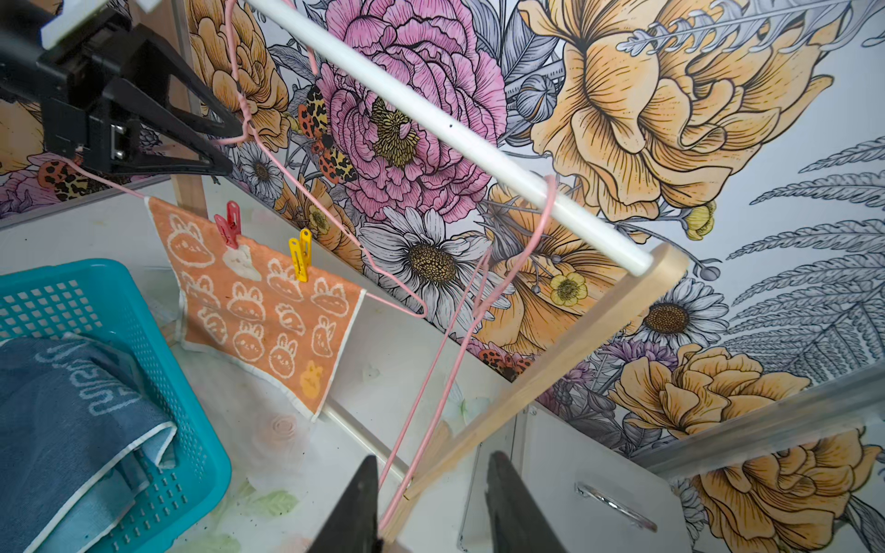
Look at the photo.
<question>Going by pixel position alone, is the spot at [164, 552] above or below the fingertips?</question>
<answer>below</answer>
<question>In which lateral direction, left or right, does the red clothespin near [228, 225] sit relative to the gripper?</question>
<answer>left</answer>
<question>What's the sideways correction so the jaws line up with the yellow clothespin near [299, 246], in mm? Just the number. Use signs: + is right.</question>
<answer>-150</answer>
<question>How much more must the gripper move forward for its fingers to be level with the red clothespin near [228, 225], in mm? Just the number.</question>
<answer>263</answer>
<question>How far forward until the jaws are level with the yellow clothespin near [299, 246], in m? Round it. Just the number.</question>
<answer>0.26</answer>
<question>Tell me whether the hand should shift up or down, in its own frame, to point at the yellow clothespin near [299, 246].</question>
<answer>down</answer>
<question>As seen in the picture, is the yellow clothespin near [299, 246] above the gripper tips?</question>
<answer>yes</answer>
